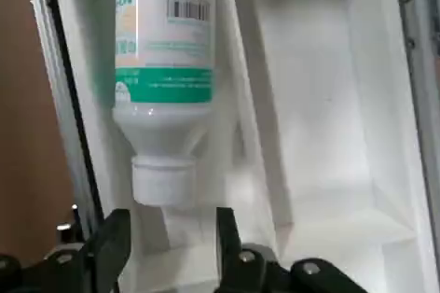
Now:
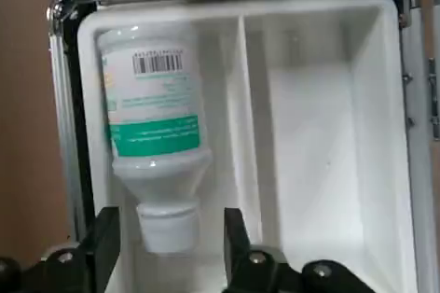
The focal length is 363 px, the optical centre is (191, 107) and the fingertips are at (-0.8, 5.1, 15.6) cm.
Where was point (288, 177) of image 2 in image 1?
[289, 120]
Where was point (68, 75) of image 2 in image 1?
[54, 28]
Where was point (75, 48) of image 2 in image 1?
[56, 0]
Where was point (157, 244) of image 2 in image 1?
[157, 196]
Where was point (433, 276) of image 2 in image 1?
out of view
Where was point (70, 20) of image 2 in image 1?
out of view
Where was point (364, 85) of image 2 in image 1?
[359, 12]
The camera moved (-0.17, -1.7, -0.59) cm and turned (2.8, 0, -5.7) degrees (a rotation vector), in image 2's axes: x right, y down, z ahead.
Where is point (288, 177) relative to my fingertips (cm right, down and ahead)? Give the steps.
Same point in image 1: (289, 120)
Lens distortion: small
Corrected for the turn = (289, 120) rotated by (-2.8, 0, 5.7) degrees = (287, 147)
Shift in y = 147 - 177 = -30 px
Pixels from centre = 147 - 107 = 40 px
Depth = (focal length * move down - pixels from centre * move ahead) / shift = (363 * (-1.7) - 40 * (-0.59)) / (-30) = (-617.1 - (-23.6)) / (-30) = -593.5 / (-30) = 19.8 cm
Right of the camera = (x - centre x) * depth / focal length = (288 - 191) * 19.8 / 363 = 5.3 cm
Down from the camera = (y - centre y) * depth / focal length = (177 - 107) * 19.8 / 363 = 3.8 cm
From the fingertips = (right, down, depth) - fingertips = (5.3, 3.8, 19.8) - (-0.8, 5.1, 15.6) = (6.1, -1.3, 4.2) cm
Would closing now pinch that exact spot? no
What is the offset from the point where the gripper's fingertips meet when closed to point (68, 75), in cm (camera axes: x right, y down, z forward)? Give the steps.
Same point in image 1: (54, 28)
Lens distortion: small
Corrected for the turn = (54, 28) rotated by (-2.8, 0, 5.7) degrees = (63, 33)
Shift in y = 33 - 75 = -42 px
Pixels from centre = 33 - 107 = -74 px
Depth = (focal length * move down - pixels from centre * move ahead) / shift = (363 * (-1.7) - (-74) * (-0.59)) / (-42) = (-617.1 - 43.66) / (-42) = -660.76 / (-42) = 15.7 cm
Right of the camera = (x - centre x) * depth / focal length = (68 - 191) * 15.7 / 363 = -5.3 cm
Down from the camera = (y - centre y) * depth / focal length = (75 - 107) * 15.7 / 363 = -1.4 cm
From the fingertips = (right, down, depth) - fingertips = (-5.3, -1.4, 15.7) - (-0.8, 5.1, 15.6) = (-4.5, -6.5, 0.1) cm
Would closing now pinch that exact spot? no
